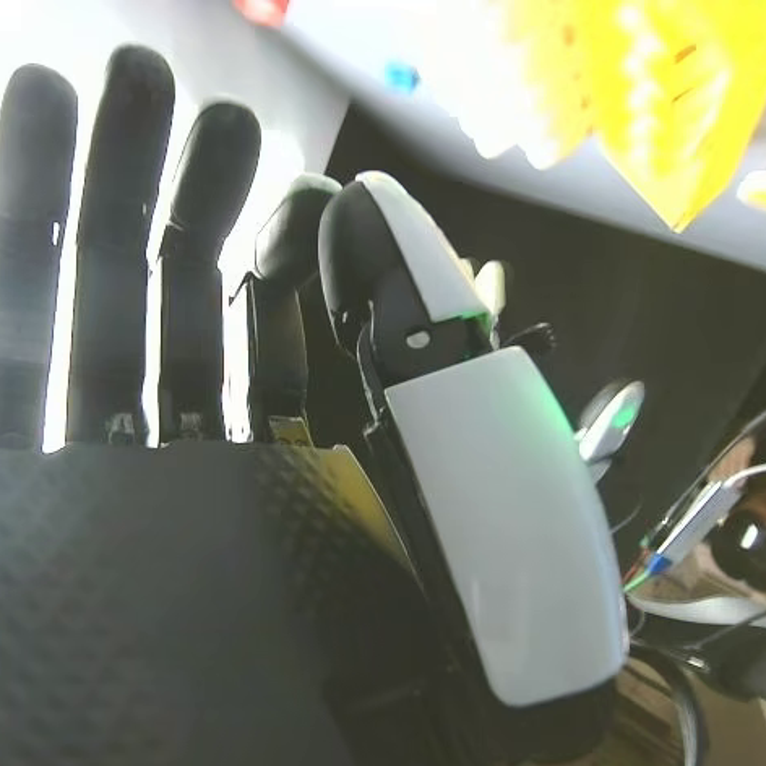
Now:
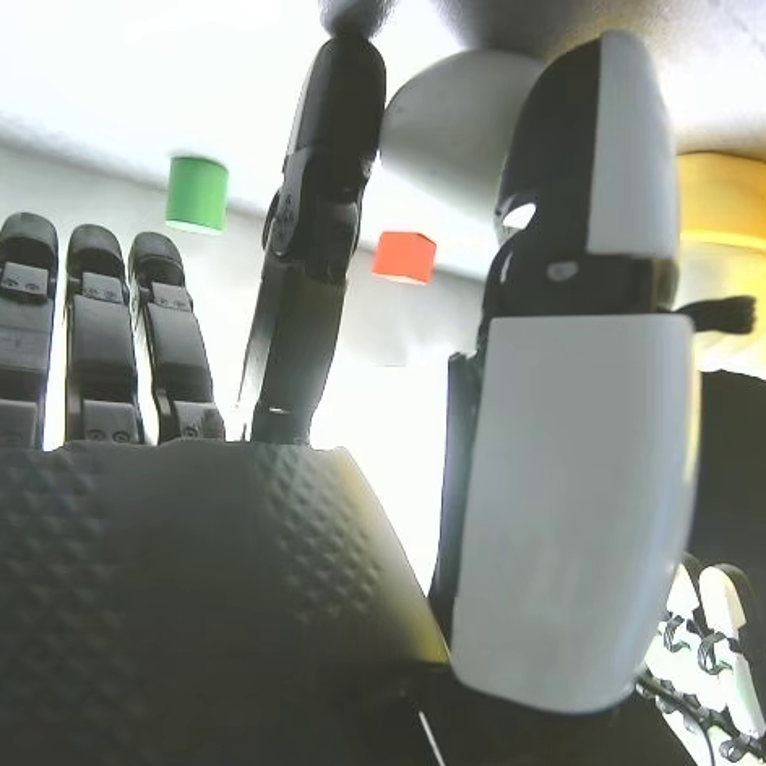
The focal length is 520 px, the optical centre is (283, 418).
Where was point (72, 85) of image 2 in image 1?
out of view
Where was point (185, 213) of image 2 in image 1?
out of view
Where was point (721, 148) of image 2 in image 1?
out of view
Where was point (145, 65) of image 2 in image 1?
out of view
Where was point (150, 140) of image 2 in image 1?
out of view
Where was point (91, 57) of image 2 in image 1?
out of view
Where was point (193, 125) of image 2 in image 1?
out of view
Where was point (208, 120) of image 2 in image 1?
out of view
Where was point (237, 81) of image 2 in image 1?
out of view
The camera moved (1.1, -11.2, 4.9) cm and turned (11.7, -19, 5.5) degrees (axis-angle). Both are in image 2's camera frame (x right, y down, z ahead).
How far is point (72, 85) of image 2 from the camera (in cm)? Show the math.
In image 1: out of view, so can't triangulate
Estimated depth: about 17.3 cm
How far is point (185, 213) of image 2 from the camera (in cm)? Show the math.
In image 1: out of view, so can't triangulate
Estimated depth: about 23.8 cm
